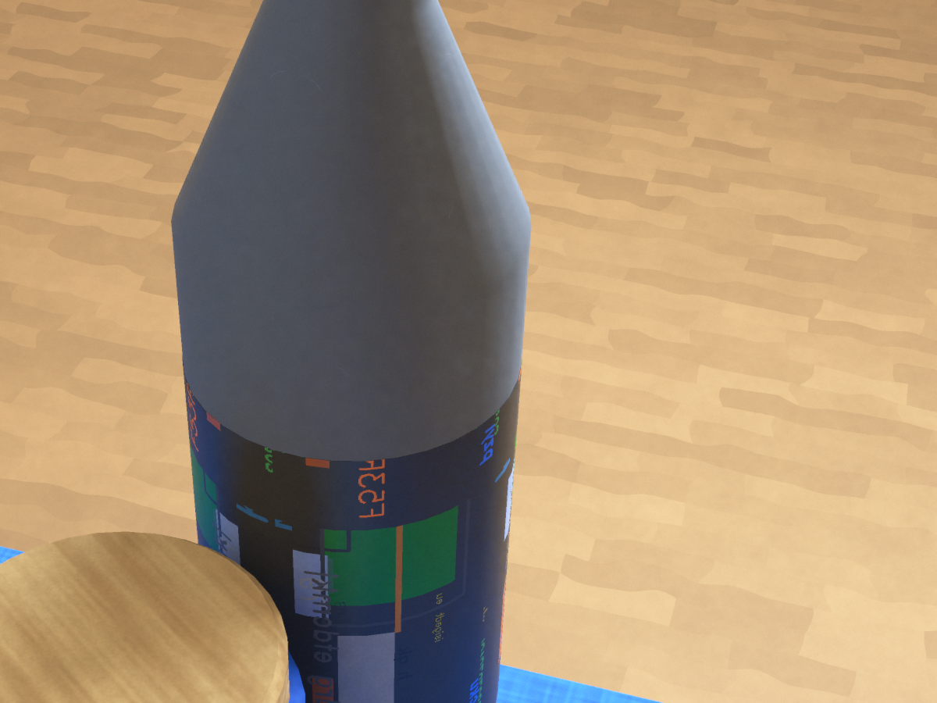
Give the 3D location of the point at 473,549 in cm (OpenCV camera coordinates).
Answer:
(0.1, 4.5, 37.1)

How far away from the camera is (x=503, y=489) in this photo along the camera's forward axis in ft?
1.23

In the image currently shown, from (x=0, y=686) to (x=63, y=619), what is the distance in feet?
0.07

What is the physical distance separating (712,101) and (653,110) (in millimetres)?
97

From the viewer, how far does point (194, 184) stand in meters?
0.33

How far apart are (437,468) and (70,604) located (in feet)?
0.27

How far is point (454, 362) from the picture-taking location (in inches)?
13.07

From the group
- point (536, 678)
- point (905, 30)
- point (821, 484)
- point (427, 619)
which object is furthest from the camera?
point (905, 30)

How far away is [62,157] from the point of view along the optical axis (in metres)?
2.23

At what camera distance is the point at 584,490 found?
5.679 ft

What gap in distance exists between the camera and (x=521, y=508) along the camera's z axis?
170.5 cm

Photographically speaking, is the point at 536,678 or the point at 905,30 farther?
the point at 905,30

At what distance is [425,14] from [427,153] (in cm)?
2.6

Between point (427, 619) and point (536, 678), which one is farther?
point (536, 678)

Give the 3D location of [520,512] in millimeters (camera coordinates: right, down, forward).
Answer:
(54, 168, 1699)

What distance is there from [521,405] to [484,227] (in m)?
1.52

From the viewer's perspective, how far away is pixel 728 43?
2.58 meters

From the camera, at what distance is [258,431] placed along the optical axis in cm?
34.0

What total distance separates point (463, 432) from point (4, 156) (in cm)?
200.3

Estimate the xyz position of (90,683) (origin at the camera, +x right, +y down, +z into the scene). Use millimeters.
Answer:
(-76, 67, 329)

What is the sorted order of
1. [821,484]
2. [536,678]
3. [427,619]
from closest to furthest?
[427,619] → [536,678] → [821,484]

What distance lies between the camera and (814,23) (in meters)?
2.65

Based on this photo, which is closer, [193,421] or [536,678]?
[193,421]
